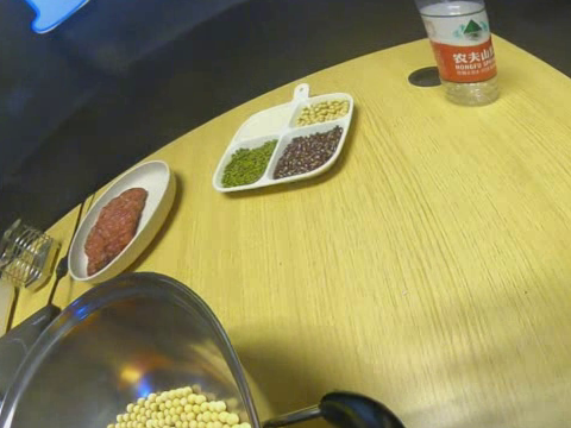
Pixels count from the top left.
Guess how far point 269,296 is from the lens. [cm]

About 30.7 cm.

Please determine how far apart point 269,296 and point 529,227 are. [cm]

About 21.3 cm.

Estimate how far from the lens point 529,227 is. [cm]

About 23.2 cm.

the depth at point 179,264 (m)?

About 0.404 m.

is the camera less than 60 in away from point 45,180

Yes.

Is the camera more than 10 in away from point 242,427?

No.

